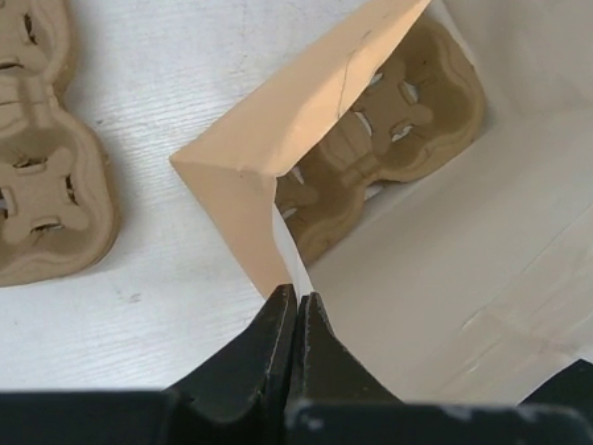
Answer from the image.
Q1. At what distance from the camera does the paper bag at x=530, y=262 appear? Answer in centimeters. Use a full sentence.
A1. The camera sees the paper bag at x=530, y=262 at a depth of 25.4 centimeters.

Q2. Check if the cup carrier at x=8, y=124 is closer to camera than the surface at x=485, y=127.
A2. Yes

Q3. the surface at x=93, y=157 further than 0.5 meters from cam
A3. No

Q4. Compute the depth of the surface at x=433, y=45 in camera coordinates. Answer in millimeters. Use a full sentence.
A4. From where the picture was taken, the surface at x=433, y=45 is about 360 millimeters away.

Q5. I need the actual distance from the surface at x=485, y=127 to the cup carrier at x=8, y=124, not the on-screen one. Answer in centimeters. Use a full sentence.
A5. From the surface at x=485, y=127 to the cup carrier at x=8, y=124 it is 31.7 centimeters.

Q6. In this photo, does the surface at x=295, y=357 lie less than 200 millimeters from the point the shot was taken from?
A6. Yes

